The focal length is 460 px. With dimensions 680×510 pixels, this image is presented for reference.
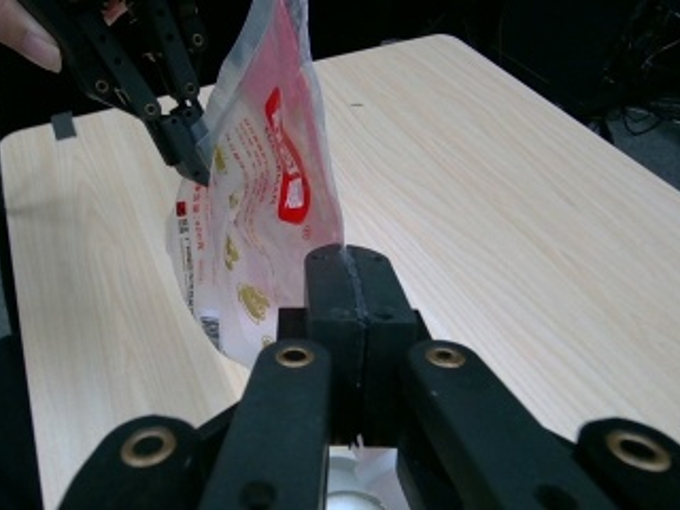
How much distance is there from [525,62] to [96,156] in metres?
1.406

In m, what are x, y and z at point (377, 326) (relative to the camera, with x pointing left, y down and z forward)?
(-0.006, 0.012, 0.079)

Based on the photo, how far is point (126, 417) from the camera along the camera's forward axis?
291 millimetres

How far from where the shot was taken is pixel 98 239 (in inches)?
14.98

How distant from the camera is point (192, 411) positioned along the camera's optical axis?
0.976 feet

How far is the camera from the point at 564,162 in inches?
19.57

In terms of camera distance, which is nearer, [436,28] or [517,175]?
[517,175]

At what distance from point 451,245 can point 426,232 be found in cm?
2.5

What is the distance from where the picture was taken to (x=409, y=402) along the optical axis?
7.3cm

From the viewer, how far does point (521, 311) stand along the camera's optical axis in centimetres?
37.3

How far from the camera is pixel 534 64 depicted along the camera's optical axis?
57.75 inches

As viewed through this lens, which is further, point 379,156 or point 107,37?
point 379,156

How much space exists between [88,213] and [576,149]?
1.634ft

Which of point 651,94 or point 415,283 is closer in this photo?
point 415,283

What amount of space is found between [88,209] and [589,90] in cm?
156.6

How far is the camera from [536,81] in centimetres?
151.0

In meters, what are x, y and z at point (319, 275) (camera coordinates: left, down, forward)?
(0.004, 0.004, 0.095)

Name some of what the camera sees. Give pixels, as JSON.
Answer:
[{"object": "pouch", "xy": [264, 200]}]
